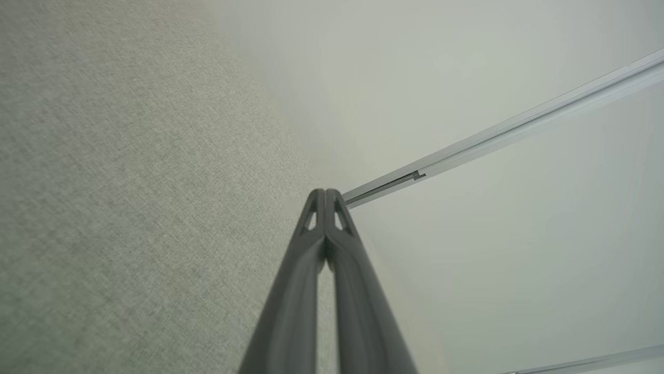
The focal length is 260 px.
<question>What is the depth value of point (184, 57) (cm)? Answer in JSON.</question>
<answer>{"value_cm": 26}</answer>
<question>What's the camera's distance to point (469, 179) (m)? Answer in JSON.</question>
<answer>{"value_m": 0.69}</answer>
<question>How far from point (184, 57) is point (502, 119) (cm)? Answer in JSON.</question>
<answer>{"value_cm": 67}</answer>
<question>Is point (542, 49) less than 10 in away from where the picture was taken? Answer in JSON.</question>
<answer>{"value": false}</answer>
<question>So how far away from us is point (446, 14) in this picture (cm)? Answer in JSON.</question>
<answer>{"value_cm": 55}</answer>
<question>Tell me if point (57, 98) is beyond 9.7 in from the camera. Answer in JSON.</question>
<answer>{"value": false}</answer>
